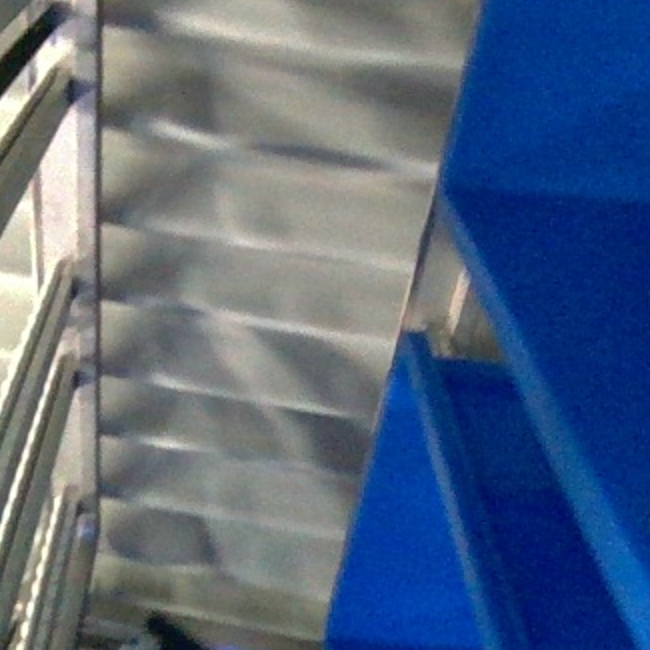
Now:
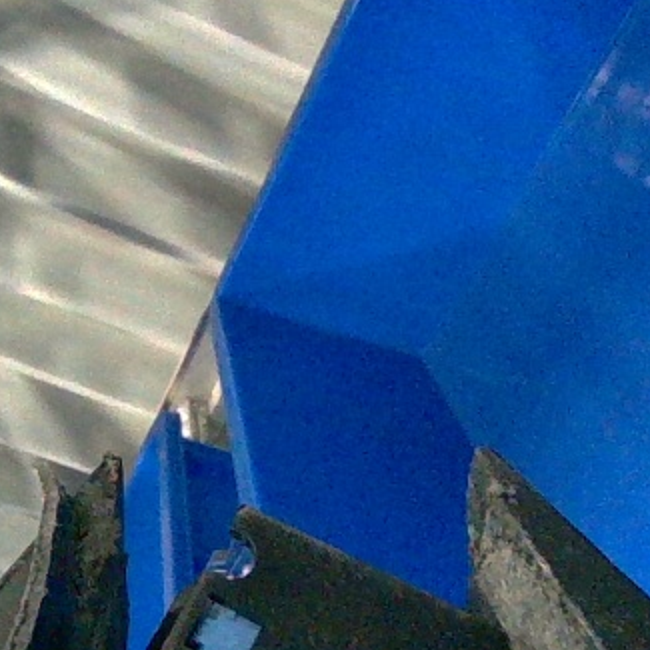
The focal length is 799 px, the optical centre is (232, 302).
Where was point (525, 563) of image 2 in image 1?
on the gripper
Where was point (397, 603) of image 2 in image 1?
on the gripper
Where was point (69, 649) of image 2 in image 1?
on the gripper
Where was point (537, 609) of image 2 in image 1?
on the gripper
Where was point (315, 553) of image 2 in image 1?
on the gripper
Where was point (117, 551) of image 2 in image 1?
on the gripper
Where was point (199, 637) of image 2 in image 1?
on the gripper
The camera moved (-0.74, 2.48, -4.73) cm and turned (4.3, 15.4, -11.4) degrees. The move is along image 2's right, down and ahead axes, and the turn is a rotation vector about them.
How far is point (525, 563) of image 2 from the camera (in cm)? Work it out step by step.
Same point in image 1: it moves with the camera, so can't triangulate
Estimated depth ≈ 7.6 cm
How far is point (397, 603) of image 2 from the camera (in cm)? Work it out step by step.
Same point in image 1: it moves with the camera, so can't triangulate
Estimated depth ≈ 8.3 cm
